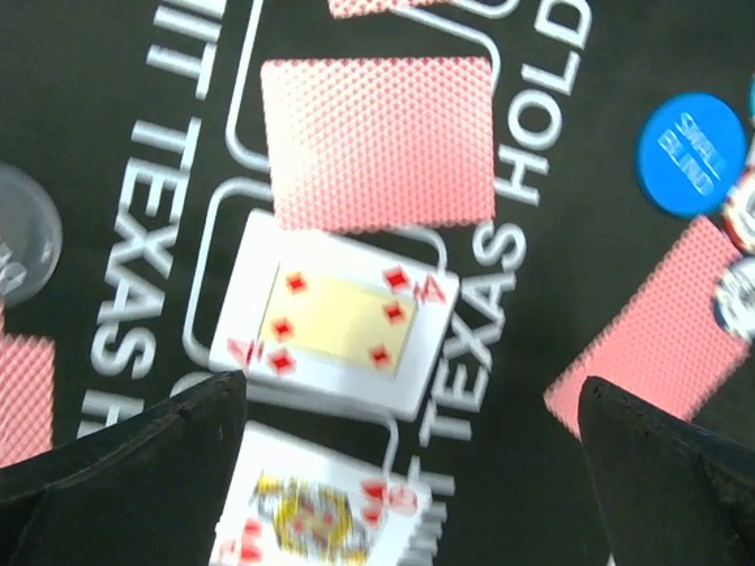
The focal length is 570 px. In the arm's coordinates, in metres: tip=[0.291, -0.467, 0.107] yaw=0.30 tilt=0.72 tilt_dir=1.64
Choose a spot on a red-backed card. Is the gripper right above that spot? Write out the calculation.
Red-backed card: pixel (381, 129)
Going straight down, the gripper lands at: (372, 324)
Offset right in the image ≈ 0.004 m
Offset up in the image ≈ 0.077 m
Image right, in the arm's axes = (cos(yaw), sin(yaw)) = (cos(0.30), sin(0.30)) = (0.955, 0.296)
Image up, in the arm's axes = (-sin(yaw), cos(yaw)) = (-0.296, 0.955)
Move = offset right · image right + offset up · image up = 0.004 · (0.955, 0.296) + 0.077 · (-0.296, 0.955) = (-0.019, 0.075) m
New position = tip + move = (0.291, -0.467) + (-0.019, 0.075) = (0.272, -0.392) m
Distance to move = √((-0.019)² + 0.075²) = 0.077 m
Lined up (within 0.02 m)? 0.077 ≥ 0.02, so no
